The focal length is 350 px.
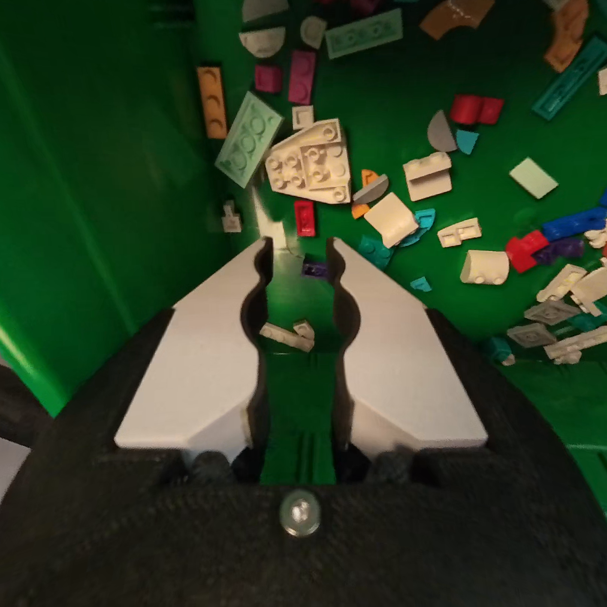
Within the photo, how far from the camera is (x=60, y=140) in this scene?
0.073 m

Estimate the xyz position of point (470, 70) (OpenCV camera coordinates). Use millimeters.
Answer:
(58, -82, 113)

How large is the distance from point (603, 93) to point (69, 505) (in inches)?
7.12

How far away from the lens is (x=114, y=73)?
0.085m

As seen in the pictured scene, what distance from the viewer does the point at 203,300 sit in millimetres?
98

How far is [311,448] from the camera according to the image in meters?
0.176

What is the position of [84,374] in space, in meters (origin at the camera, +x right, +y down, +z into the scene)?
(-0.055, 0.017, 0.089)

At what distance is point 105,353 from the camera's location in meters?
0.095

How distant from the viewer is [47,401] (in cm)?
8.3

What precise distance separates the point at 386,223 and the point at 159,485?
126 mm

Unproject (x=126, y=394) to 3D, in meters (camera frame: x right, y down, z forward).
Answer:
(-0.037, 0.018, 0.073)

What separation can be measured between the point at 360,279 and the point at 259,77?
8.3 centimetres

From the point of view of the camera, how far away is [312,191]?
0.463 feet

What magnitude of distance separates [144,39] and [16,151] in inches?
2.24

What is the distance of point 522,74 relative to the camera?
0.112m

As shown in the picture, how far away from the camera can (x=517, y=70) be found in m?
0.112

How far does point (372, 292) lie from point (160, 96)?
0.296 ft
